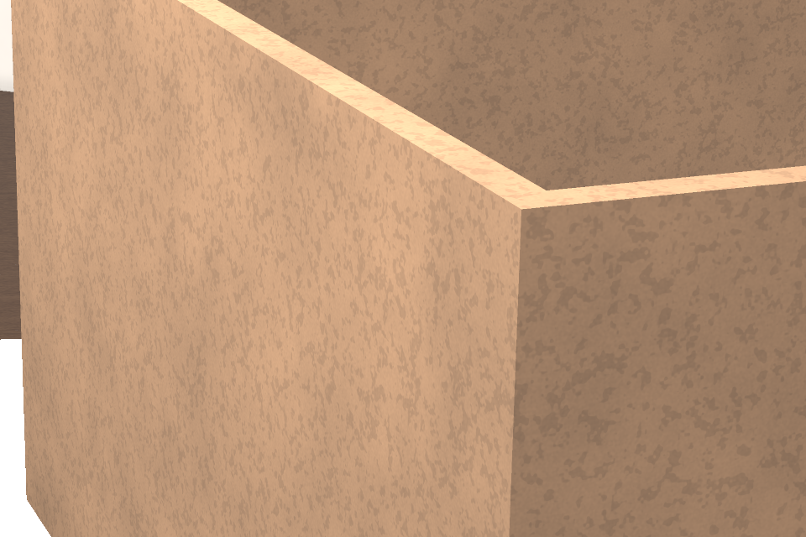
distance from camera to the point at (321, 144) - 52 centimeters
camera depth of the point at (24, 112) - 79 centimeters
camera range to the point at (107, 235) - 70 centimeters
